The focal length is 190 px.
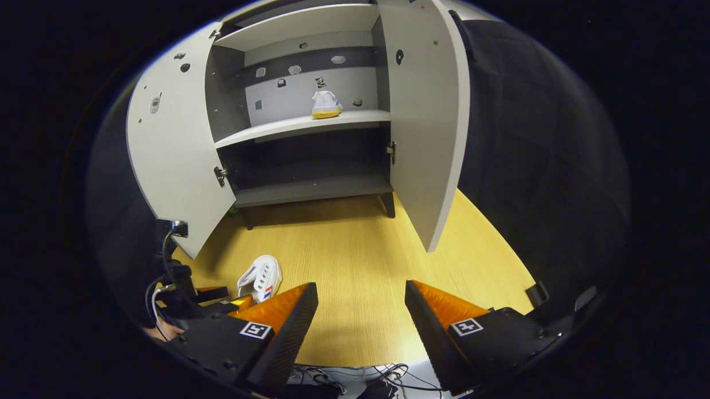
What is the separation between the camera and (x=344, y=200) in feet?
2.160

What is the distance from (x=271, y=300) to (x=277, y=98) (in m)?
0.703

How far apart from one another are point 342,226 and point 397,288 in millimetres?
266

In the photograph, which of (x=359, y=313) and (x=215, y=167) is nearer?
(x=359, y=313)

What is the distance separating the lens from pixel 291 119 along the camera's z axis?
48.7 cm

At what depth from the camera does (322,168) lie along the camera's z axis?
60.9cm

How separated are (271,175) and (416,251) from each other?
550mm

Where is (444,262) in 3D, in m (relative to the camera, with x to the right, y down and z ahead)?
(0.218, 0.173, 0.383)

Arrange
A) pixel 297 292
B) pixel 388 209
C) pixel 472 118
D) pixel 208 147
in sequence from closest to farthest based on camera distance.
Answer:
pixel 297 292
pixel 208 147
pixel 388 209
pixel 472 118

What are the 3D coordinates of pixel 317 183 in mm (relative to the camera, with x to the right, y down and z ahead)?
(-108, -52, 520)

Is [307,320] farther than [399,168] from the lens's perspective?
No

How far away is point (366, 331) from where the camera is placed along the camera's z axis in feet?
0.843

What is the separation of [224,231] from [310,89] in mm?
661

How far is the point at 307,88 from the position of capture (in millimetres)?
523

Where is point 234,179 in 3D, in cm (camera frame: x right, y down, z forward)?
(-37.3, -7.4, 47.1)

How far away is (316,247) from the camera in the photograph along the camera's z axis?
0.465 meters

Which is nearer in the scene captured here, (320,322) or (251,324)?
(251,324)

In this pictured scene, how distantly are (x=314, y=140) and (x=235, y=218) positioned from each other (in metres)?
0.467

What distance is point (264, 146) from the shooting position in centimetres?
65.8

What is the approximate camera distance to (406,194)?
35.8 cm

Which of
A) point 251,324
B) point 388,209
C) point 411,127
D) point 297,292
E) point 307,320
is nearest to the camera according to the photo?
point 251,324

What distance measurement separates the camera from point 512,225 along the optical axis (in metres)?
0.652

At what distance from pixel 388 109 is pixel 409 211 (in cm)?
32.7
